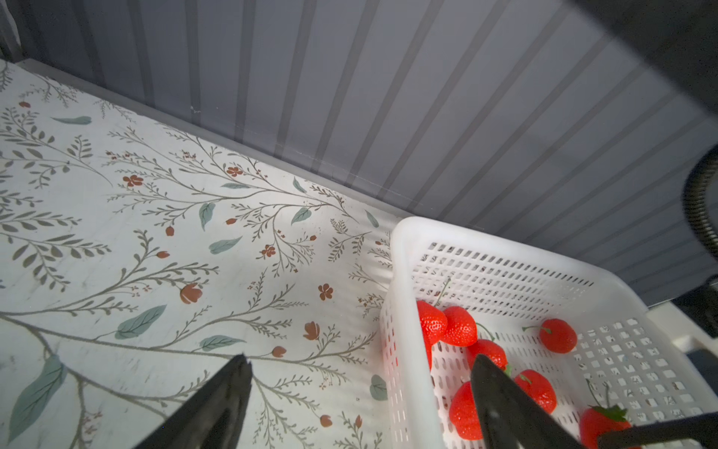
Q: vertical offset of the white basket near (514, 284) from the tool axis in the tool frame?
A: It's 97 mm down.
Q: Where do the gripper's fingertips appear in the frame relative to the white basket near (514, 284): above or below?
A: In the frame, the gripper's fingertips are below the white basket near (514, 284).
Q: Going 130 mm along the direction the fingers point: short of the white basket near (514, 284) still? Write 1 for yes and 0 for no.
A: 1
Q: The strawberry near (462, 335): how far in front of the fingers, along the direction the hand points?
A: 117 mm in the pointing direction.
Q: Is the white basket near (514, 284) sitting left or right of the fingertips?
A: Hmm, right.
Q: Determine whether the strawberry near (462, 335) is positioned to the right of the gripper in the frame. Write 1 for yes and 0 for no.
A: 1
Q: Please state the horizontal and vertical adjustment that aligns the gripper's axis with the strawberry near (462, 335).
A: Go 105 mm right and 120 mm down.
